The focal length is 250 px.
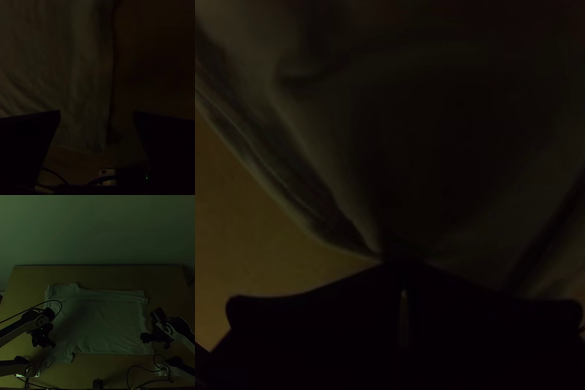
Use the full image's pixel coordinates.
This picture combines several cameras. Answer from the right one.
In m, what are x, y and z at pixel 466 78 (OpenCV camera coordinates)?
(0.025, -0.039, 0.073)

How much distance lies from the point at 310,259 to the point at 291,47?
98 millimetres

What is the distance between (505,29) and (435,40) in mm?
25

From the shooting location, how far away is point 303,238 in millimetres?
115

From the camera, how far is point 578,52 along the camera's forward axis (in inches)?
2.52

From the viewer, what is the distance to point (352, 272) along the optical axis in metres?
0.121

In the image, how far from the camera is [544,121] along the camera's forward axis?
0.080 m

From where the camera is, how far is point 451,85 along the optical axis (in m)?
0.075

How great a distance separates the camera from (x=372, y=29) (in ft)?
0.215

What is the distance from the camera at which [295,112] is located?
0.253 ft

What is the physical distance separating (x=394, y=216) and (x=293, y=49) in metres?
0.072

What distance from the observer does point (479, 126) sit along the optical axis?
0.081 m

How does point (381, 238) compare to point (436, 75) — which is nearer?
point (436, 75)

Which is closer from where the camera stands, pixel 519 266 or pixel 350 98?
pixel 350 98

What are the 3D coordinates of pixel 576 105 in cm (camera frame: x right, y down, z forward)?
(7.5, -3.7, 7.6)

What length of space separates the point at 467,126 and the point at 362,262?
2.82 inches

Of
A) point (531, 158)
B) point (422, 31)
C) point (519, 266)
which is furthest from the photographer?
point (519, 266)
